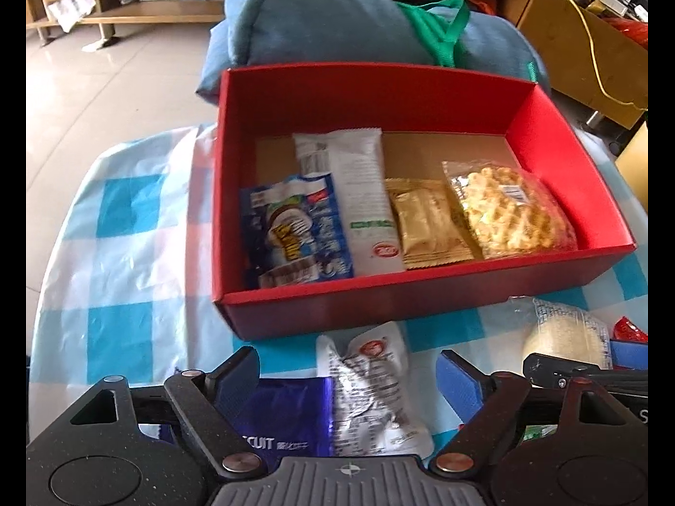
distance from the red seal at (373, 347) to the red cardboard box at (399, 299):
4.0 centimetres
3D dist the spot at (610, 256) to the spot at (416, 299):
15.1 centimetres
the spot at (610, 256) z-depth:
20.3 centimetres
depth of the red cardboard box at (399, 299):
19.2 centimetres
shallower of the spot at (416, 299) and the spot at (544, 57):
the spot at (416, 299)
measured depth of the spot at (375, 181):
25.7 centimetres
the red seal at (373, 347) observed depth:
21.3 centimetres
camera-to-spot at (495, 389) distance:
9.1 centimetres
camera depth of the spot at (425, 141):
31.5 centimetres
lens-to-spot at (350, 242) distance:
23.8 centimetres
